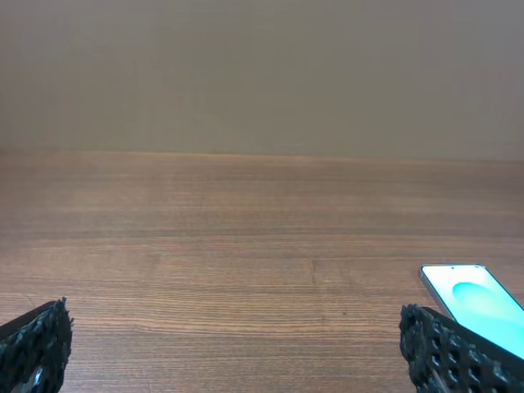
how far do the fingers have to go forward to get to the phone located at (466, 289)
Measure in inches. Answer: 7.7
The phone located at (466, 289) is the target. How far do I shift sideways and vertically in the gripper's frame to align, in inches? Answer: right by 8.5, down by 6.2
